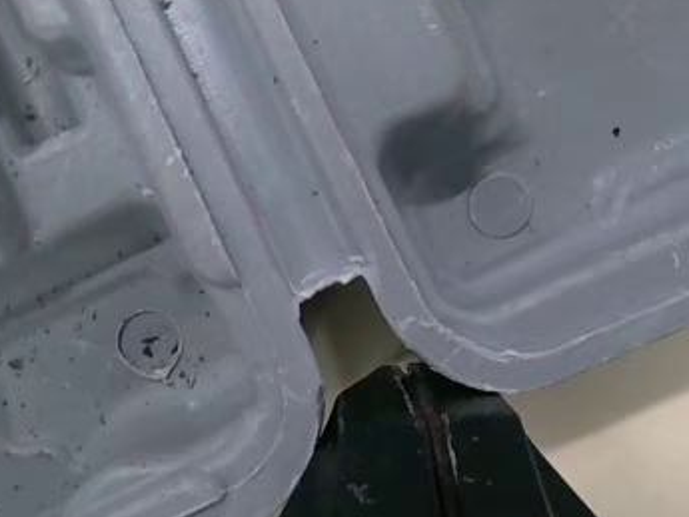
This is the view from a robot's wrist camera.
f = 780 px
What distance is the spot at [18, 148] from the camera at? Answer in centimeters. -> 9 centimeters.
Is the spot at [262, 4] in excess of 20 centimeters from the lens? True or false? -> False.
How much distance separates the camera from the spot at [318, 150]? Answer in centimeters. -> 9 centimeters.
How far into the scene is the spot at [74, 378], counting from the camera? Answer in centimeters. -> 10 centimeters.
